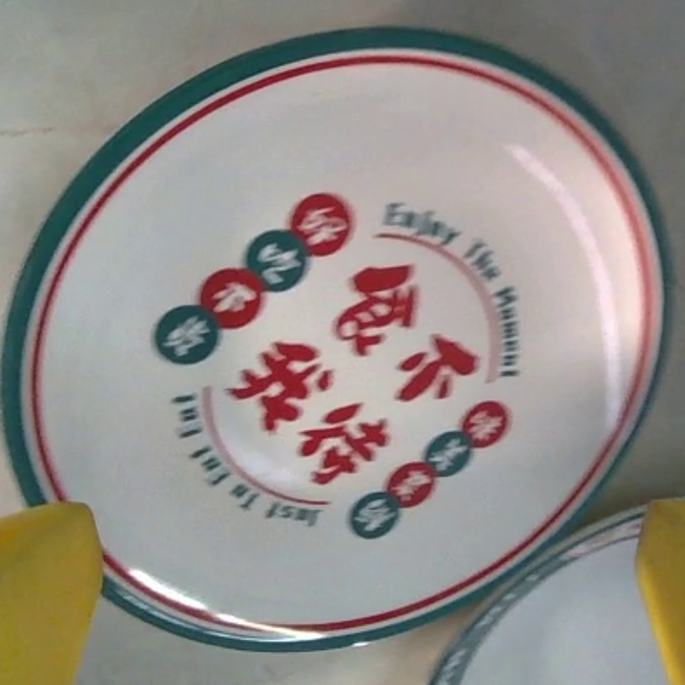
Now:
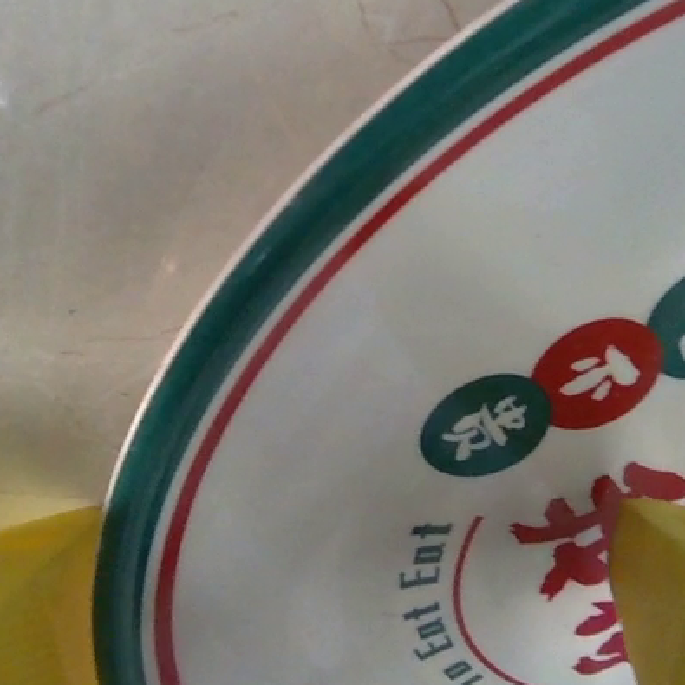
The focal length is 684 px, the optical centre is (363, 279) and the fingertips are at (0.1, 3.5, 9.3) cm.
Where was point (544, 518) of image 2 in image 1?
[243, 382]
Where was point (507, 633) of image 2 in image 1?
[259, 461]
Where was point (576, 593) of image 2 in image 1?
[287, 428]
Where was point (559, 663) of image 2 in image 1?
[301, 478]
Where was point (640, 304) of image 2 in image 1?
[234, 259]
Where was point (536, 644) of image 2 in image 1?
[280, 466]
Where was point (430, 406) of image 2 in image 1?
[151, 329]
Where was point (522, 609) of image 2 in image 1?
[260, 443]
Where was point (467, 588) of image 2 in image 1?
[222, 433]
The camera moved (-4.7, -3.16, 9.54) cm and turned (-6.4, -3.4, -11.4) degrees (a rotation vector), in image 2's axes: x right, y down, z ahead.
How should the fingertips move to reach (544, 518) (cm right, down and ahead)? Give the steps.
In image 1: (243, 382)
Lens distortion: small
Corrected for the turn = (243, 382) rotated by (6.4, 3.4, 11.4) degrees = (275, 284)
Parallax in x = 275 - 544 = -269 px
Pixels from centre = 275 - 363 = -88 px
Depth = (focal length * move right - pixels from centre * move ahead) / parallax = (684 * (-4.7) - (-88) * 9.54) / (-269) = (-3214.8 - (-839.52)) / (-269) = -2375.28 / (-269) = 8.8 cm
Right of the camera = (x - centre x) * depth / focal length = (544 - 363) * 8.8 / 684 = 2.3 cm
Down from the camera = (y - centre y) * depth / focal length = (518 - 279) * 8.8 / 684 = 3.1 cm
From the fingertips = (right, down, depth) - fingertips = (2.3, 3.1, 8.8) - (0.1, 3.5, 9.3) = (2.2, -0.4, -0.5) cm
Between the fingers? maybe
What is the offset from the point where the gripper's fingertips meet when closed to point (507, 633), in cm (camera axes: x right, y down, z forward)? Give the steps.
In image 1: (259, 461)
Lens distortion: small
Corrected for the turn = (259, 461) rotated by (6.4, 3.4, 11.4) degrees = (276, 361)
Parallax in y = 361 - 633 = -272 px
Pixels from centre = 361 - 279 = 82 px
Depth = (focal length * move down - pixels from centre * move ahead) / parallax = (684 * (-3.16) - 82 * 9.54) / (-272) = (-2161.44 - 782.28) / (-272) = -2943.72 / (-272) = 10.8 cm
Right of the camera = (x - centre x) * depth / focal length = (507 - 363) * 10.8 / 684 = 2.3 cm
Down from the camera = (y - centre y) * depth / focal length = (633 - 279) * 10.8 / 684 = 5.6 cm
From the fingertips = (right, down, depth) - fingertips = (2.3, 5.6, 10.8) - (0.1, 3.5, 9.3) = (2.2, 2.1, 1.5) cm
Between the fingers? no
